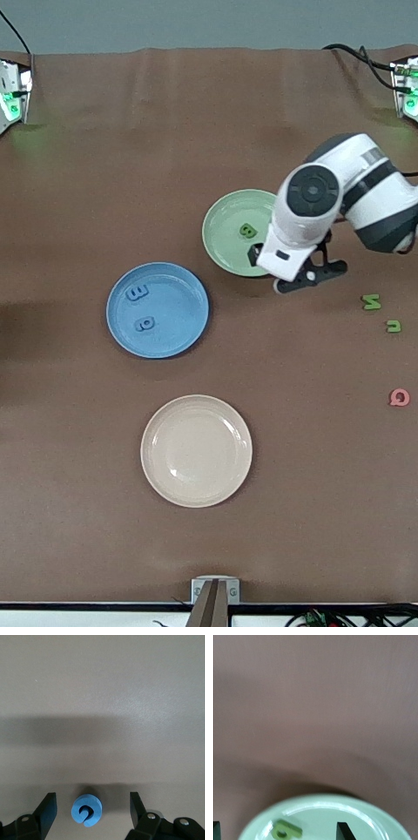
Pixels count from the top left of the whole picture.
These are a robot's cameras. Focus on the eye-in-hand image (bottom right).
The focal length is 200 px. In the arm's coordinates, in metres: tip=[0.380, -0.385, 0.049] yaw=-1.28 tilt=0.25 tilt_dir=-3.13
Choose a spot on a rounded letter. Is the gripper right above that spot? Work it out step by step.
Rounded letter: at (286, 830)
Going straight down, the gripper lands at: (284, 798)
Offset right in the picture: about 0.002 m
Offset up in the picture: about -0.035 m
Picture right, in the arm's axes = (cos(yaw), sin(yaw)) = (cos(-1.28), sin(-1.28)) = (0.287, -0.958)
Picture up, in the arm's axes = (-sin(yaw), cos(yaw)) = (0.958, 0.287)
Move = offset right * picture right + offset up * picture up = 0.002 * (0.287, -0.958) + (-0.035) * (0.958, 0.287) = (-0.033, -0.012) m
New position = tip + move = (0.380, -0.385) + (-0.033, -0.012) = (0.347, -0.397) m
Length of the move = sqrt((-0.033)^2 + (-0.012)^2) = 0.035 m
Lined up (within 0.02 m)? 0.035 >= 0.02, so no
